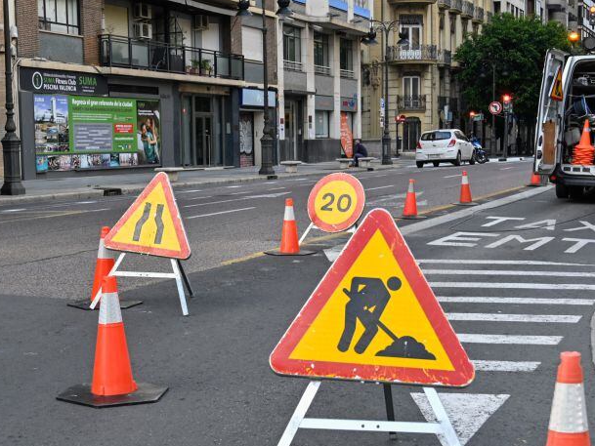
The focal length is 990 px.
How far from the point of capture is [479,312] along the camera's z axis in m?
8.44

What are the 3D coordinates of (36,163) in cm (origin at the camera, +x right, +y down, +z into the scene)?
(-877, -202, 3293)

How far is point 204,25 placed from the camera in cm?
4295

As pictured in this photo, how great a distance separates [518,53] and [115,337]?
2662 inches

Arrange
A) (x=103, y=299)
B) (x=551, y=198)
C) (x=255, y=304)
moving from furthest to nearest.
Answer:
(x=551, y=198) → (x=255, y=304) → (x=103, y=299)

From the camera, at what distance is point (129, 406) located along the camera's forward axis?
5.43m

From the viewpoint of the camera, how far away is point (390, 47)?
67.1 m

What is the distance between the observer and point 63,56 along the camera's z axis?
34022 mm

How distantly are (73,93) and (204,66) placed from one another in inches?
339

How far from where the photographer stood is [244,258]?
468 inches

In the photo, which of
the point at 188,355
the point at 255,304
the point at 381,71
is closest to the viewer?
the point at 188,355

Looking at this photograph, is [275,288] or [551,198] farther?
[551,198]

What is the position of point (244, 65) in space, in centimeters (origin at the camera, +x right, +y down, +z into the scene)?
(-241, -714, 4532)

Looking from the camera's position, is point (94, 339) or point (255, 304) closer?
point (94, 339)

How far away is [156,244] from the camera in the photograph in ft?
27.3

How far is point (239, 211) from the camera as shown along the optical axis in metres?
18.9

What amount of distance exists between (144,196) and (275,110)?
40552 mm

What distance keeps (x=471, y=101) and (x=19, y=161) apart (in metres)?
52.6

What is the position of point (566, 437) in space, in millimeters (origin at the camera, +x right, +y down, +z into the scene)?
(925, 744, 3490)

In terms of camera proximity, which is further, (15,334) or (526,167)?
(526,167)

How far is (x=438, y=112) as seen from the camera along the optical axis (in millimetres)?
70630

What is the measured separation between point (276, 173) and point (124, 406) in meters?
32.2

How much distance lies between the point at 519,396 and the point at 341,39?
52.8 meters
